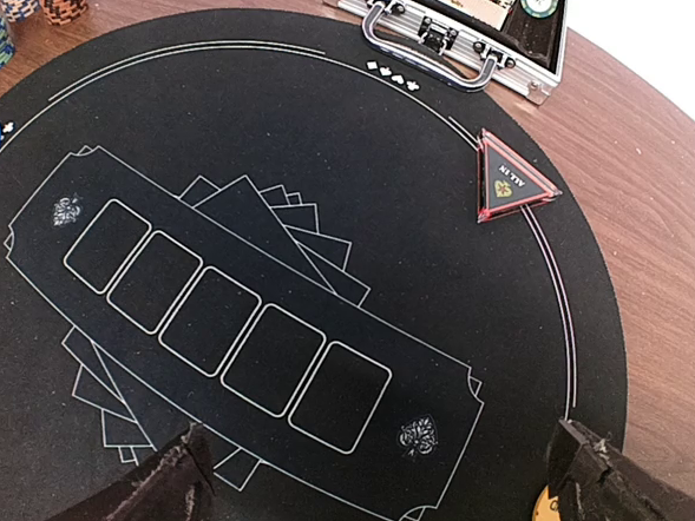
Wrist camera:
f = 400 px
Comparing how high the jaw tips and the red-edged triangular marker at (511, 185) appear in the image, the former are lower.
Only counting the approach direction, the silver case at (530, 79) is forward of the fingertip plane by 25 centimeters.
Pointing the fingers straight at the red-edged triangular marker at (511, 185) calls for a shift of 8 centimeters to the right and 2 centimeters up.
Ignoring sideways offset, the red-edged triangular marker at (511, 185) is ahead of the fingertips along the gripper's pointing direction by 18 centimeters.
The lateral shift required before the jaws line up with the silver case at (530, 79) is 12 centimeters to the right.
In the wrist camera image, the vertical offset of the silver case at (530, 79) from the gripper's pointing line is 9 centimeters up.
